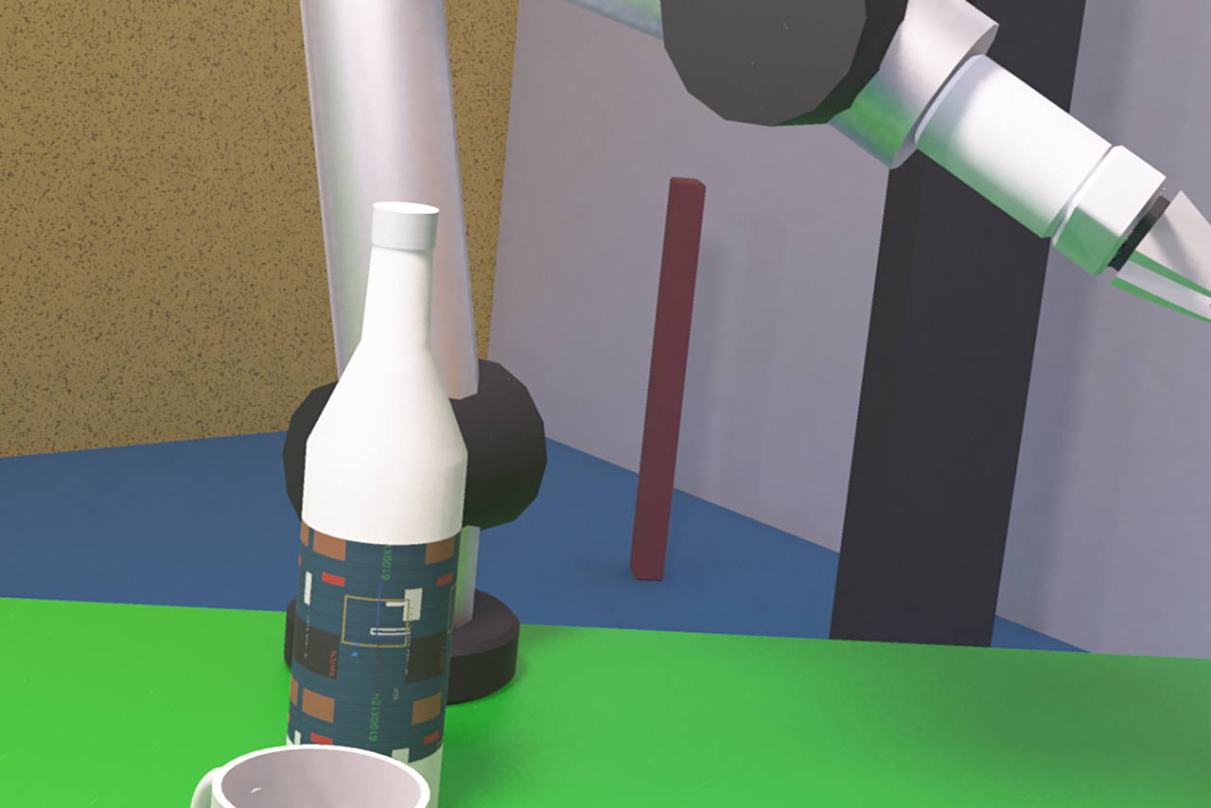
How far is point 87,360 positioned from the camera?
4.03m

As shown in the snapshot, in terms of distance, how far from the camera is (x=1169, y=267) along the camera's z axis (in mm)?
894

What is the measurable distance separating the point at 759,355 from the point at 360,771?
3.18 metres

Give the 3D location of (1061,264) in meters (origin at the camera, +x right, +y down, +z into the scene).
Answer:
(0.751, -0.230, 3.457)

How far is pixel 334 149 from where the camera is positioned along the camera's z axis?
1.16m

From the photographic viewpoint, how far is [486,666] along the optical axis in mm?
1191

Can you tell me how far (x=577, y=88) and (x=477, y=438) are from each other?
3.26 meters

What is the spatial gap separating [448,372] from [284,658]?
197 millimetres

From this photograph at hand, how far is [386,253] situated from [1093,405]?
2.63 meters

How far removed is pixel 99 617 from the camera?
1.27 metres

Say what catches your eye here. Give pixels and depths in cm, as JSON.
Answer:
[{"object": "bottle", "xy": [382, 525], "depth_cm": 96.4}]

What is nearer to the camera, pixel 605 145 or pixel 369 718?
pixel 369 718

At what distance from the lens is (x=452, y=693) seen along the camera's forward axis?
1.18 m

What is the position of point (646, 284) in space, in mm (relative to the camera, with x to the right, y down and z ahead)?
(83, -242, 4243)

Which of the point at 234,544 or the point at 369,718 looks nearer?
the point at 369,718

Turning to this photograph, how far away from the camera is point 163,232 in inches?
160.15

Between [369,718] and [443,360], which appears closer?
[369,718]

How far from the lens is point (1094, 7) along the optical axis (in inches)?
132.70
